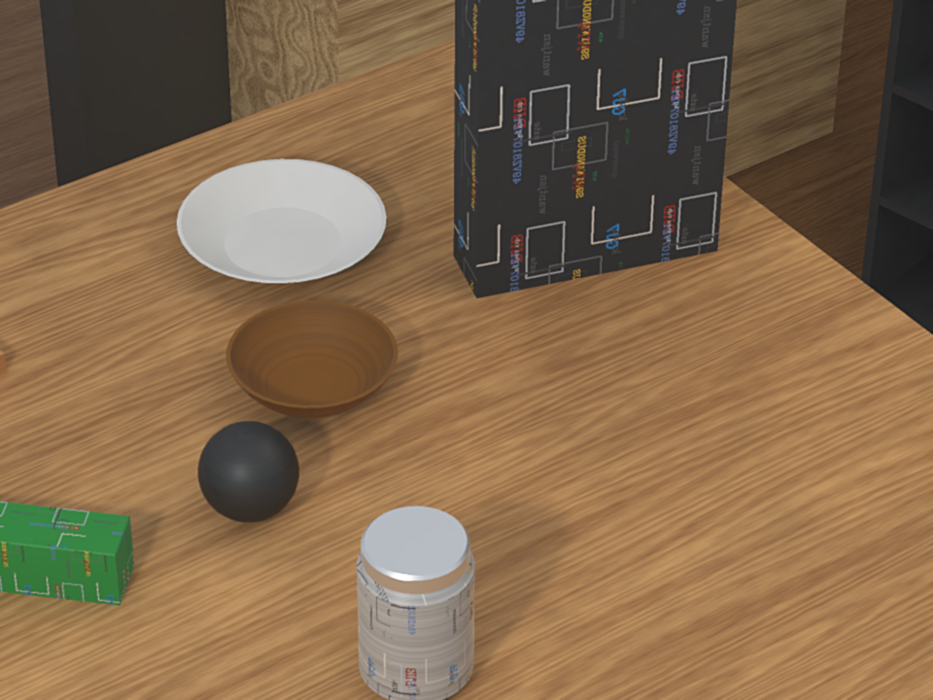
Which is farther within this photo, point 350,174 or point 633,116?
point 350,174

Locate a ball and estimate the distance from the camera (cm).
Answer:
(248,472), 188.1 cm

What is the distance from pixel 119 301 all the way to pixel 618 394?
37.1 centimetres

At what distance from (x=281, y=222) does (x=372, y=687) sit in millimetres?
495

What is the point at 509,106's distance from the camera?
201.7 centimetres

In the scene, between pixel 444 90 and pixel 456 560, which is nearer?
pixel 456 560

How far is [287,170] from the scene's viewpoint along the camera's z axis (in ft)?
7.226

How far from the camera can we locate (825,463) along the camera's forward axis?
1.976 m

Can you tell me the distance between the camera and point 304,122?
2.288 meters

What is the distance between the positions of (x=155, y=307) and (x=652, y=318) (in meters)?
0.359

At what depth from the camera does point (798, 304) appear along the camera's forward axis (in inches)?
83.14

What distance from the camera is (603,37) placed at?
6.582ft

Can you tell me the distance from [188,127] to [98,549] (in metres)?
1.723

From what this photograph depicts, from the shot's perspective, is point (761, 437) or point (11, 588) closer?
point (11, 588)

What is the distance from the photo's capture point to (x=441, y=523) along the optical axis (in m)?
1.763

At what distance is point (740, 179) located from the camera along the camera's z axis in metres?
3.765

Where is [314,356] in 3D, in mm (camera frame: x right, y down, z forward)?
(-107, 4, 2055)

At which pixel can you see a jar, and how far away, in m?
[415,605], 1.736 m

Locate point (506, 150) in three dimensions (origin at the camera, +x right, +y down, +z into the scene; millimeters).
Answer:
(28, -140, 2039)
